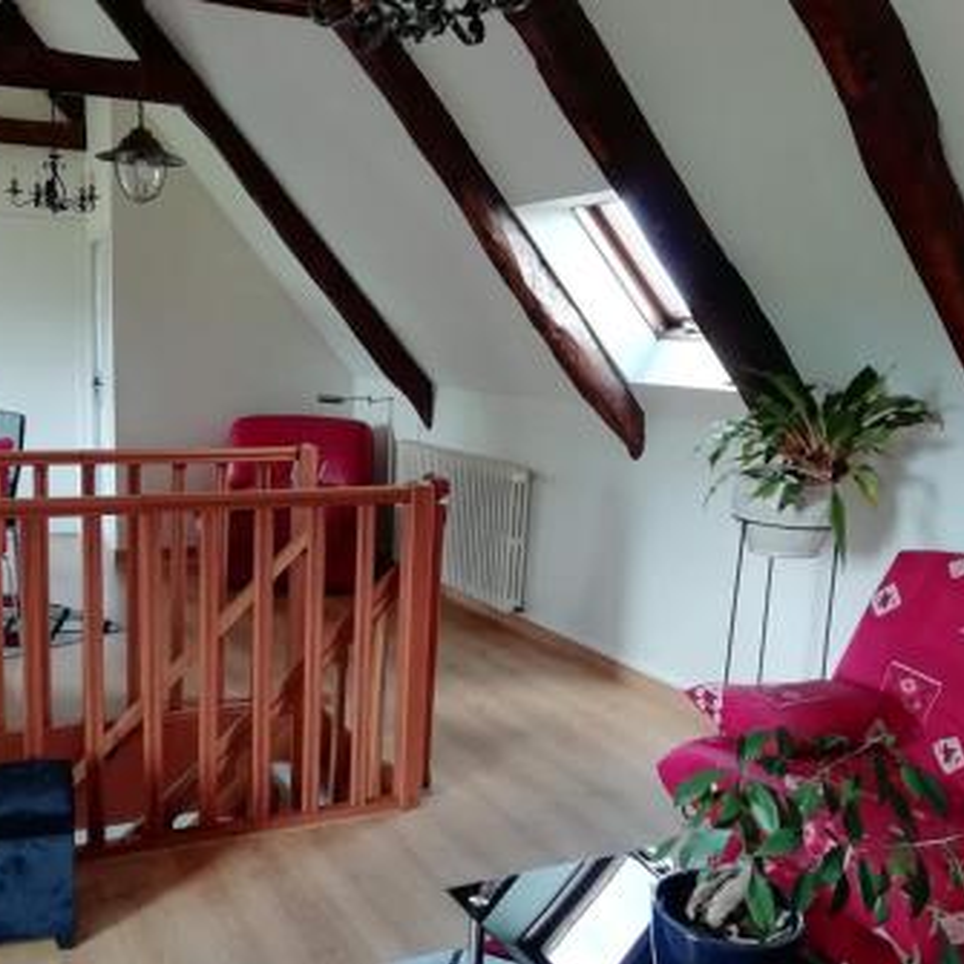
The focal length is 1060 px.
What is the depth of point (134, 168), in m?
3.801
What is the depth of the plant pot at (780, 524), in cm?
297.3
